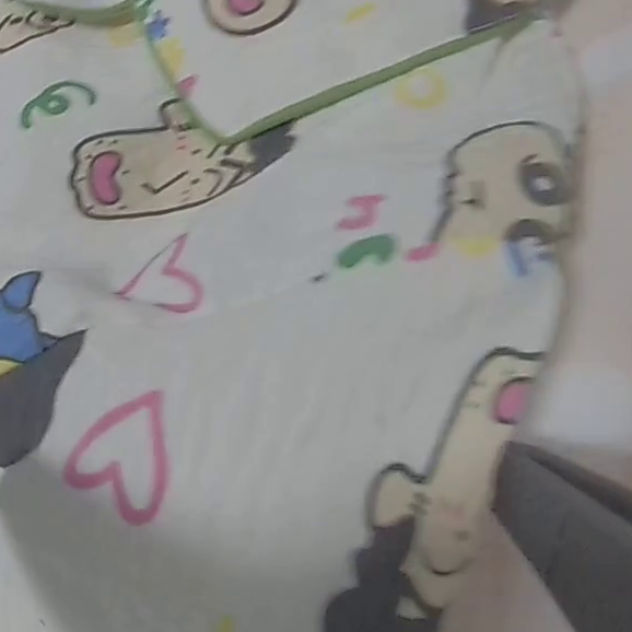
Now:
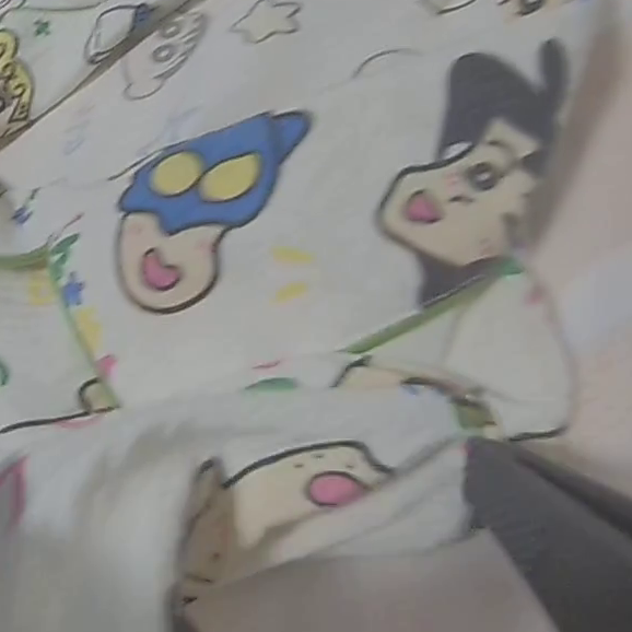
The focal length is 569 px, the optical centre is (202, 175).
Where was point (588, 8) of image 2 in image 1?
out of view
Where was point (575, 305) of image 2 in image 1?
[588, 53]
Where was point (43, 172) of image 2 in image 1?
out of view
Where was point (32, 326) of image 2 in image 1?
[116, 61]
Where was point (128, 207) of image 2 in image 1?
out of view
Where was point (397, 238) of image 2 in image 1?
out of view
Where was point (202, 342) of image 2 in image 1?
[280, 54]
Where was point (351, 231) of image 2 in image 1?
out of view
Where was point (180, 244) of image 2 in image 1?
out of view
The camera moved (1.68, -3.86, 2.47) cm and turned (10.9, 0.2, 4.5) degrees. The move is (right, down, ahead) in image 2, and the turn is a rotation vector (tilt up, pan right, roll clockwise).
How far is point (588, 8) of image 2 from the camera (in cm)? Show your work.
Same point in image 1: out of view, so can't triangulate
Estimated depth ≈ 10.1 cm
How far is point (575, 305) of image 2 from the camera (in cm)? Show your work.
Same point in image 1: (588, 53)
Lens distortion: too large to triangulate
Estimated depth ≈ 9.8 cm
